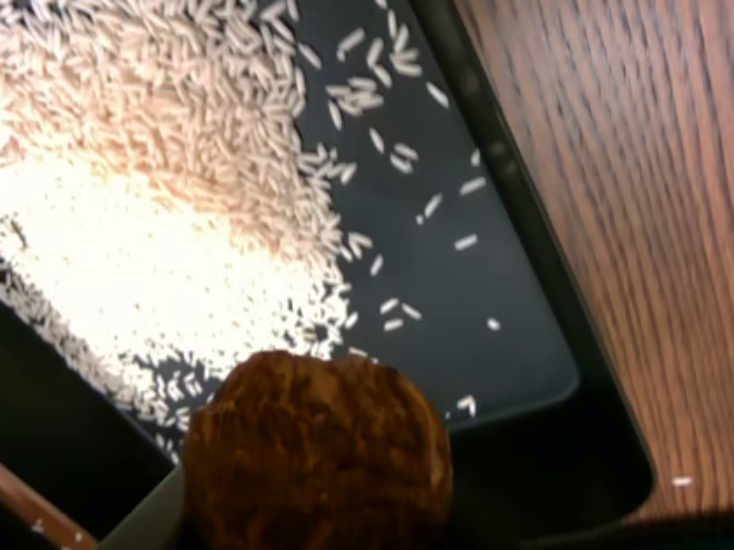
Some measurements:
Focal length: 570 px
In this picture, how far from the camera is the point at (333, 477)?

The camera is 0.068 m from the point at (333, 477).

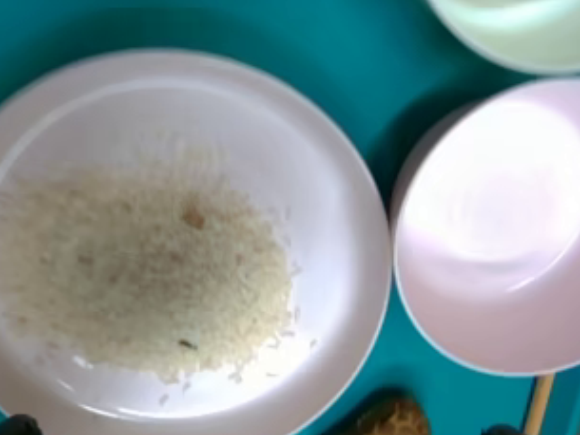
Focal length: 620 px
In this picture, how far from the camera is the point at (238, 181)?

The camera is 0.259 m from the point at (238, 181).

